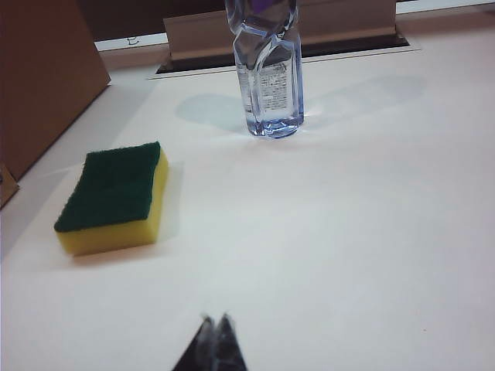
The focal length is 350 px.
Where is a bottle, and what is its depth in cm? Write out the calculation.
Location: (267, 42)
Edge pixels: (237, 70), (300, 64)
Size in pixels = √((300 − 237)² + (70 − 64)²) = 63 px
True size ≈ 5.9 cm
Depth = focal length × true size / size in pixels = 350 × 5.9 / 63 = 32.8 cm
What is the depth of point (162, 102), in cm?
46.8
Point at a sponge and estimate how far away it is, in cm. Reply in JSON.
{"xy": [112, 210], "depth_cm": 26.9}
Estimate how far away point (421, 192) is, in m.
0.275
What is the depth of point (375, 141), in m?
0.334
